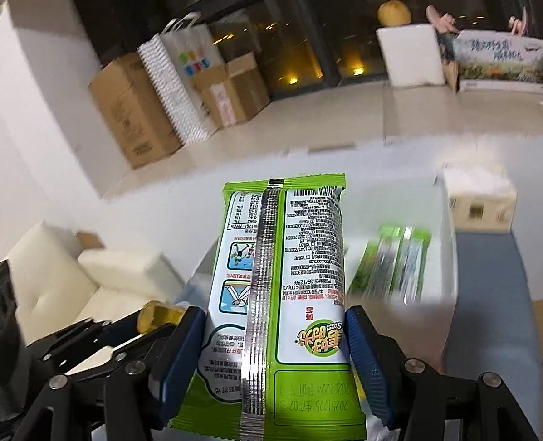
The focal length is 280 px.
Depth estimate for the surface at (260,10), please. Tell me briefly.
Close to 79.9 centimeters.

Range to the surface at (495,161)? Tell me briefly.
Approximately 35.4 centimeters.

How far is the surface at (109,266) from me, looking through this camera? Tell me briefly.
Looks like 98.0 centimeters.

